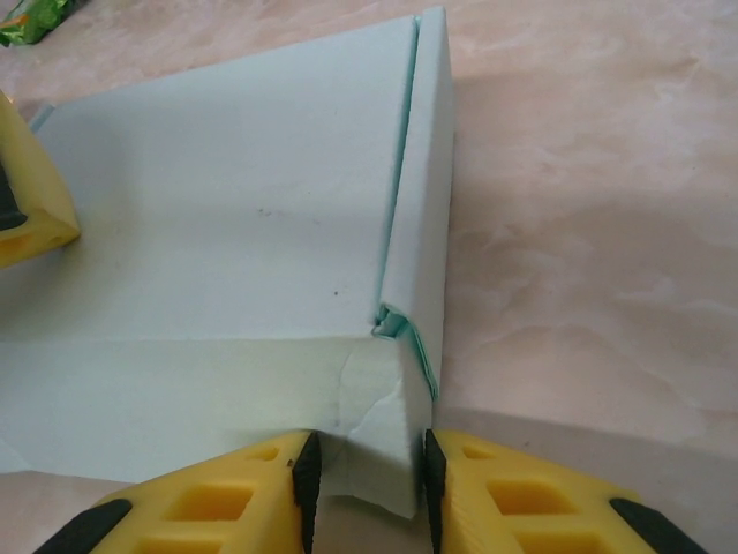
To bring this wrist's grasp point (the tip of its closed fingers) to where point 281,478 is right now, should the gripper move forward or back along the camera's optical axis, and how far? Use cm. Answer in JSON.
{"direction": "back", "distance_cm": 2.4}

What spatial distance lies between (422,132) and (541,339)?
0.056 metres

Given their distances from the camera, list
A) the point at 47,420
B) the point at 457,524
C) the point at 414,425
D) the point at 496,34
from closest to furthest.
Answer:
the point at 457,524 < the point at 414,425 < the point at 47,420 < the point at 496,34

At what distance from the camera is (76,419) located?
0.108 meters

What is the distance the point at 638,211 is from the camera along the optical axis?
120 mm

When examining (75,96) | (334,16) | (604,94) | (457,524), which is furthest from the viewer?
(75,96)

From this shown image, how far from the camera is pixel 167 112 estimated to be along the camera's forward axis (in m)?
0.140

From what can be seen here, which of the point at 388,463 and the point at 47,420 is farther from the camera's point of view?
the point at 47,420

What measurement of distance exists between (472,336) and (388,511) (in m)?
0.045

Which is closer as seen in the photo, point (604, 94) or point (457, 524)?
point (457, 524)

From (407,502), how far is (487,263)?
0.211 feet

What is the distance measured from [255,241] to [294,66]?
0.220 feet

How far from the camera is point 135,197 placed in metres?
0.118

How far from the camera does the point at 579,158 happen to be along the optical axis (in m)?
0.136

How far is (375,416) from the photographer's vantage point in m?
0.084

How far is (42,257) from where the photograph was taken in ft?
0.378

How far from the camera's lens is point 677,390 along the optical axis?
93mm

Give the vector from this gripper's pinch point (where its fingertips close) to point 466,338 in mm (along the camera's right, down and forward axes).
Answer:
(24, -21, 20)

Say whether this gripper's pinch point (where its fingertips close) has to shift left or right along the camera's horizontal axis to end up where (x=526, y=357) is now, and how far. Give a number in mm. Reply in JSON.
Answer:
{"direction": "right", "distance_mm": 36}

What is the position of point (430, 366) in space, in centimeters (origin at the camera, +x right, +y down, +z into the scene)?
(1.3, 1.8, 9.5)

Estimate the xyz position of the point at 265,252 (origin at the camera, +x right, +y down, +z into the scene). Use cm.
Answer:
(-2.1, -0.6, 9.3)

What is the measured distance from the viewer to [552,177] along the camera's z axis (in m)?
0.134

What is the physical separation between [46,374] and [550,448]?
11.2 cm

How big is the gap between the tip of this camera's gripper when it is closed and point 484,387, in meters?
0.031

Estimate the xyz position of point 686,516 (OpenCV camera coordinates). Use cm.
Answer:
(5.8, 4.3, 8.2)

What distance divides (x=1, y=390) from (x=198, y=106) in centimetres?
9.2
